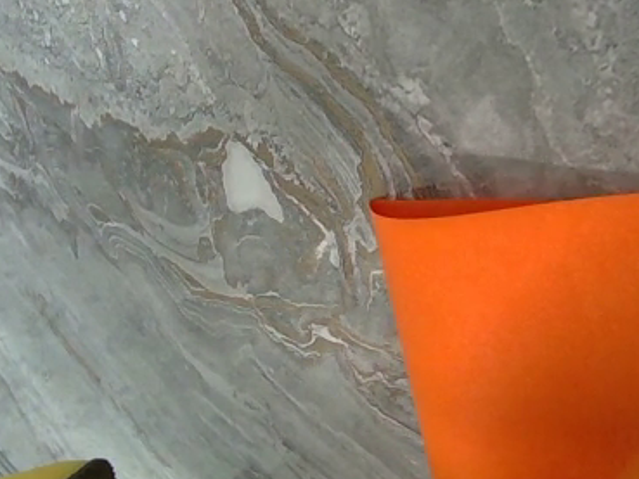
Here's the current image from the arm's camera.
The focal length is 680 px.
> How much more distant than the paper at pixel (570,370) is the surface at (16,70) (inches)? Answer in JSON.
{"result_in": 5.8}
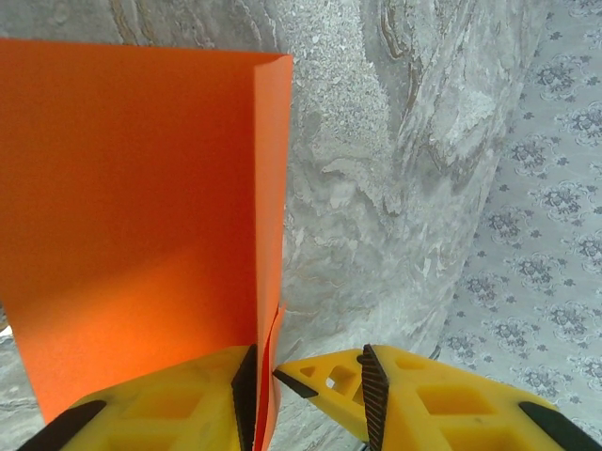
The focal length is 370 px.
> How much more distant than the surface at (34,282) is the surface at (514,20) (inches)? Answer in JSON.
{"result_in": 11.2}
